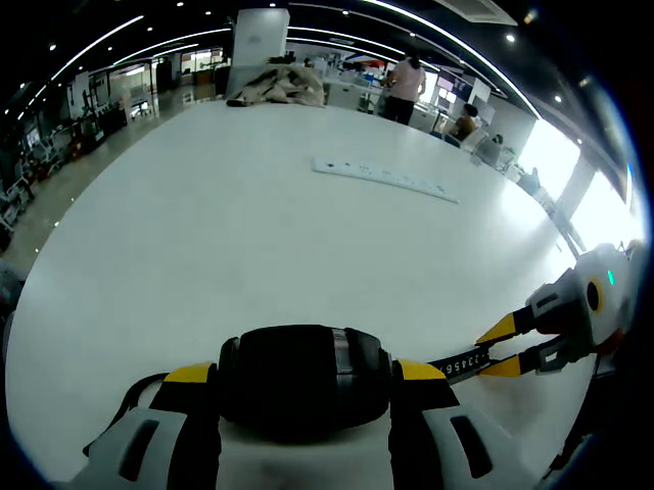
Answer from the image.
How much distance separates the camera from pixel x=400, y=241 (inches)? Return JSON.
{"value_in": 9.6}
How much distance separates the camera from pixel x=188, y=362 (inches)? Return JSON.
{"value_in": 5.0}
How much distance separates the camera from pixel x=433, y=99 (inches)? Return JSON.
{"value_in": 100.7}
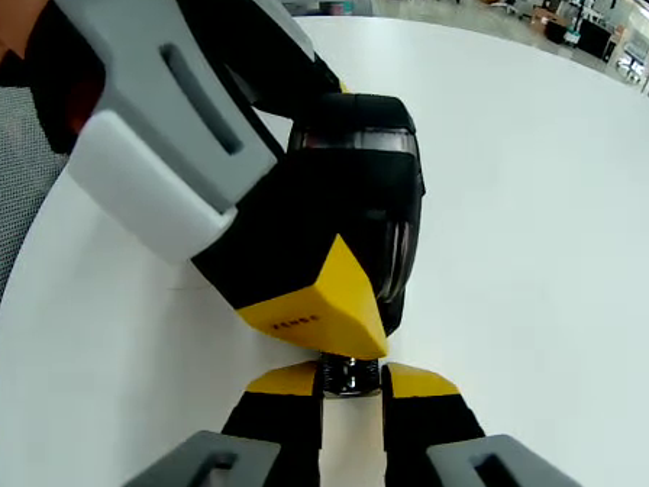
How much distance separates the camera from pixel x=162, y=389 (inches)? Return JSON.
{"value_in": 4.9}
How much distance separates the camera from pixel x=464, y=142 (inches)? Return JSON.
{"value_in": 8.3}
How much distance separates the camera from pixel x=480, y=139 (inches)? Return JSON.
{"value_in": 8.4}
